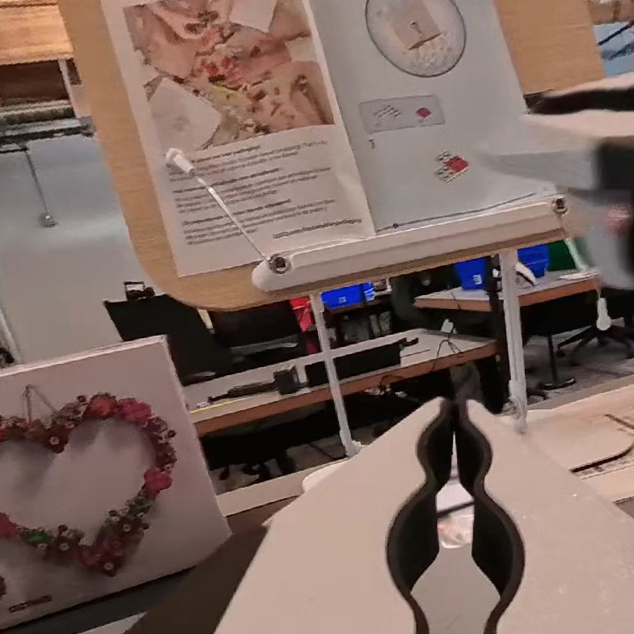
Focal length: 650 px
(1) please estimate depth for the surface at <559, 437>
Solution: Depth: 465 mm.
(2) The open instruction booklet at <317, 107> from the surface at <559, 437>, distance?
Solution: I'd say 278 mm.
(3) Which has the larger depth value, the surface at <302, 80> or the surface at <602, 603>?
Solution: The surface at <302, 80> is the more distant one.
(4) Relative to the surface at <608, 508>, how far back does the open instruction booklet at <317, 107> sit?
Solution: Approximately 365 mm.
